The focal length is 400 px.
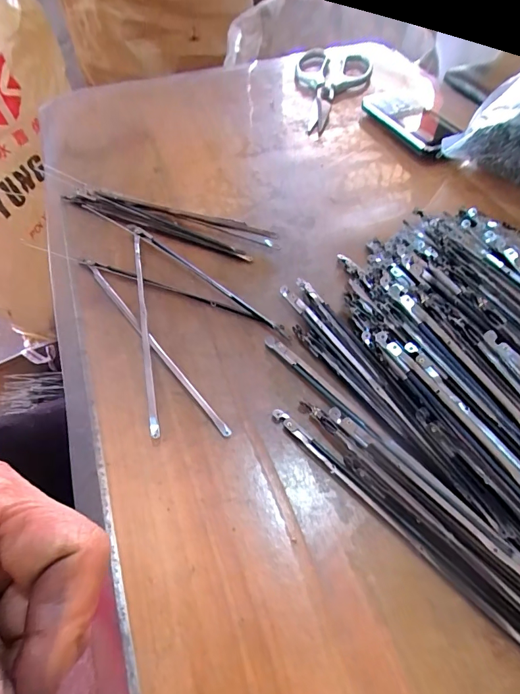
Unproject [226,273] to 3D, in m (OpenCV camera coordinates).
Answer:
(-0.026, -0.058, 0.314)

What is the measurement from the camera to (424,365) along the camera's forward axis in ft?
0.724

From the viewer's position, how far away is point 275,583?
0.612 feet

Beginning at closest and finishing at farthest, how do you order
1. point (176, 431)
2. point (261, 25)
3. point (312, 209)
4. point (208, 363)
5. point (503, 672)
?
point (503, 672) < point (176, 431) < point (208, 363) < point (312, 209) < point (261, 25)

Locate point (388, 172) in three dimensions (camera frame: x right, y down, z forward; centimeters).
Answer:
(12.6, -17.1, 38.8)

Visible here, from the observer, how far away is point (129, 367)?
259 mm

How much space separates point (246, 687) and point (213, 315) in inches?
8.01

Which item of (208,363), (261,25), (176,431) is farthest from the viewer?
(261,25)

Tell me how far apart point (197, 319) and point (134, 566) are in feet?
0.505

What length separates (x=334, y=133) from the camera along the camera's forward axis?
16.93 inches

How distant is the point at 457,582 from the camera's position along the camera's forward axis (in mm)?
185

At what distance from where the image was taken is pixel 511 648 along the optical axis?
0.171 meters

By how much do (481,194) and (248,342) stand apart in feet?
0.910

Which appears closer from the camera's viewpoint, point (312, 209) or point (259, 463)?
point (259, 463)

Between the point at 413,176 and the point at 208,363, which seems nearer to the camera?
the point at 208,363

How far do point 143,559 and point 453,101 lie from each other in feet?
2.050

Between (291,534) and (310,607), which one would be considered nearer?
(310,607)

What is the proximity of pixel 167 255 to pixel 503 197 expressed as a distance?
1.035 ft

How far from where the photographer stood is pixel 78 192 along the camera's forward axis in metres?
0.355

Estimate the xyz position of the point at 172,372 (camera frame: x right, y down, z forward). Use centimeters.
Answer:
(-5.6, 1.6, 25.4)

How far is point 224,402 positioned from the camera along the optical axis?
0.807 ft

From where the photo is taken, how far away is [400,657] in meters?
0.169

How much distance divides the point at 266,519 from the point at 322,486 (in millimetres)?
34
